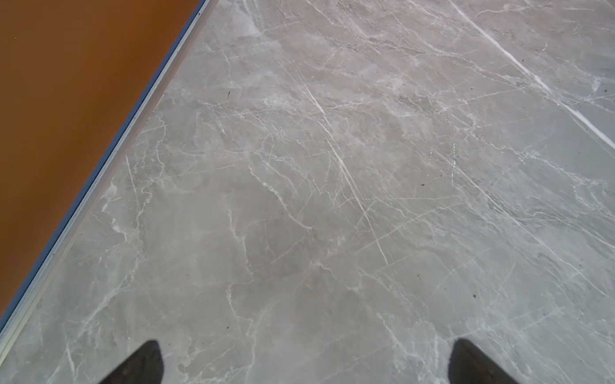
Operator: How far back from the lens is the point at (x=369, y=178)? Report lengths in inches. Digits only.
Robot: 10.4
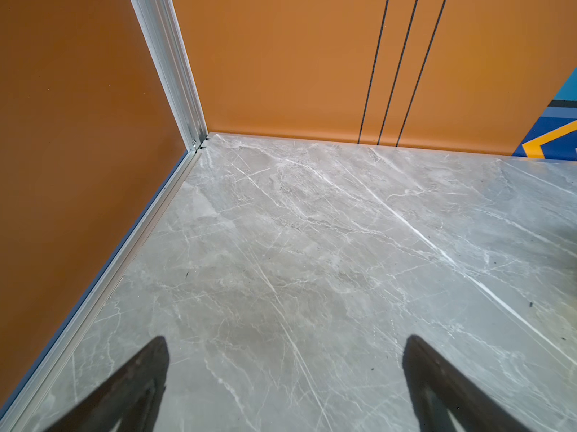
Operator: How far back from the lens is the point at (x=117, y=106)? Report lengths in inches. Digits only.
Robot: 13.4
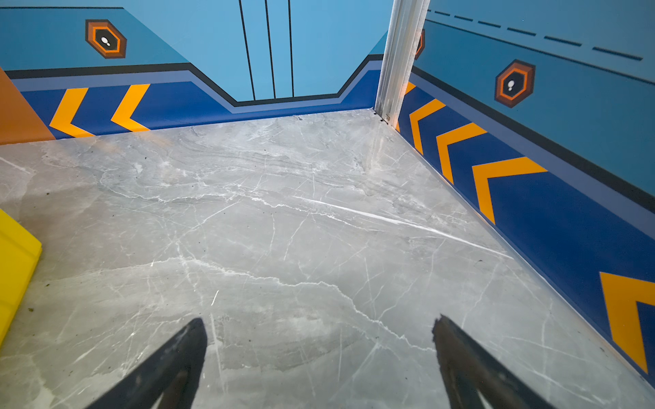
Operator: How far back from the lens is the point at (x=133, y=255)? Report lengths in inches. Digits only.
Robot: 8.4
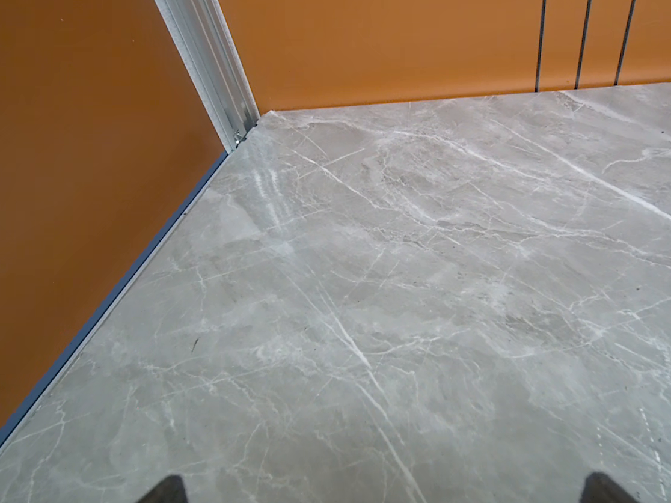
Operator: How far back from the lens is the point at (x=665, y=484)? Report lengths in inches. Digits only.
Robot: 5.3
